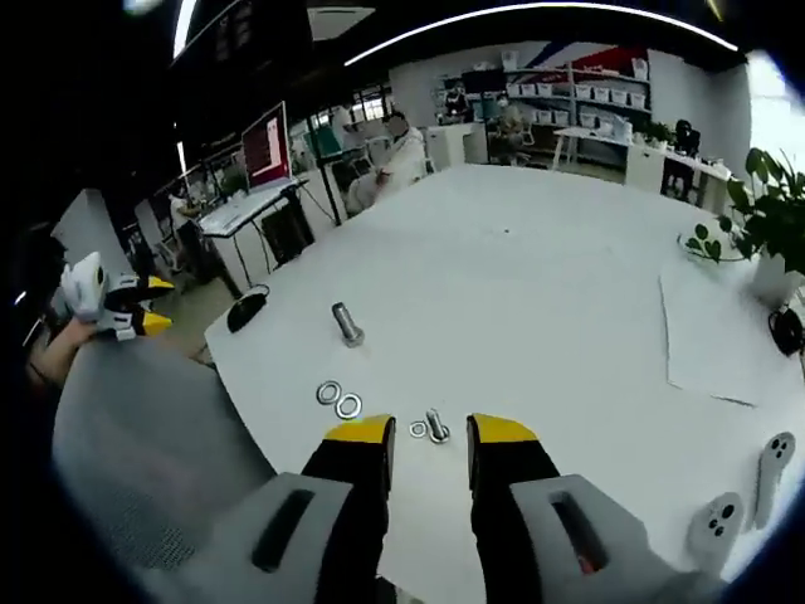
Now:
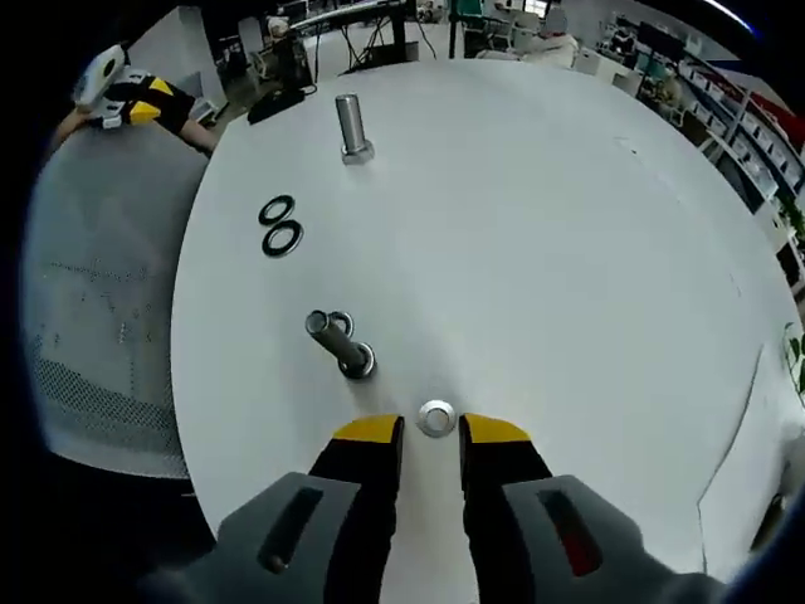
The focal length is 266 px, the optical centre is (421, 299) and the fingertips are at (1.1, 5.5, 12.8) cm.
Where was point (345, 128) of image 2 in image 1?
[343, 326]
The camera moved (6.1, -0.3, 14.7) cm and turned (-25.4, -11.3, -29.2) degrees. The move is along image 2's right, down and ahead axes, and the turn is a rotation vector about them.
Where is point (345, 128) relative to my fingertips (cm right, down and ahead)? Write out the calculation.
Same point in image 1: (343, 326)
Lens distortion: too large to triangulate
Depth ≈ 19.1 cm
Right of the camera ≈ -6.7 cm
Down from the camera ≈ -14.9 cm
Offset = (right, down, depth) − fingertips = (-6.7, -14.9, 19.1) − (1.1, 5.5, 12.8) = (-7.8, -20.4, 6.3) cm
Between the fingers? no
